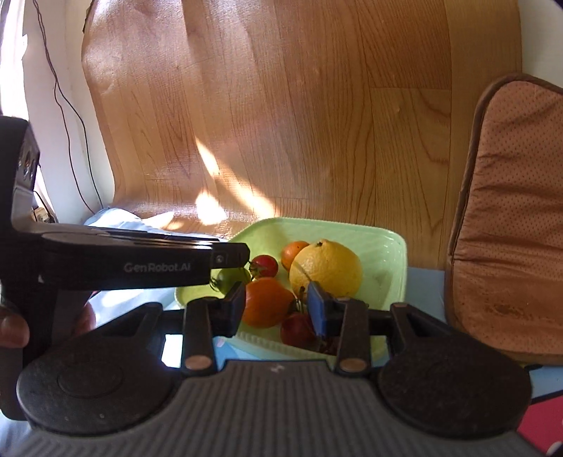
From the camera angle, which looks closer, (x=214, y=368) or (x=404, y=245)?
(x=214, y=368)

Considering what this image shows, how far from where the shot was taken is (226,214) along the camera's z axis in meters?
0.429

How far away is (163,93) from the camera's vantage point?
1.222 ft

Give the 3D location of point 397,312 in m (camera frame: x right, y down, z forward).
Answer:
(0.042, 0.030, 0.080)

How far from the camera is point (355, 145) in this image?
286mm

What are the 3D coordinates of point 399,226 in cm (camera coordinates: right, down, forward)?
(15.9, 0.1, 30.9)

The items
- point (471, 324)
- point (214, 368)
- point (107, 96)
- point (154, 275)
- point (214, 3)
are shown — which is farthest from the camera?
point (107, 96)

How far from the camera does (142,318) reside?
76 millimetres

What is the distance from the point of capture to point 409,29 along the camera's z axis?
175 millimetres

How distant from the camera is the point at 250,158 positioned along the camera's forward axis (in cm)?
35.9

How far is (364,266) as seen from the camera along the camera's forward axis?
0.879 feet

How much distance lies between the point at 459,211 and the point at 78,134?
86.1 cm

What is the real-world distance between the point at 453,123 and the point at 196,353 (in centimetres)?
29.9

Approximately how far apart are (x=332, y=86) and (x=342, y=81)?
0.042 feet

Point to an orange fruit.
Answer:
(267,301)

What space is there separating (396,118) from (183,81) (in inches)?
12.04

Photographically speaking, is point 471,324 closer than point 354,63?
Yes

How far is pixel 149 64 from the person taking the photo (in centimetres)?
35.0
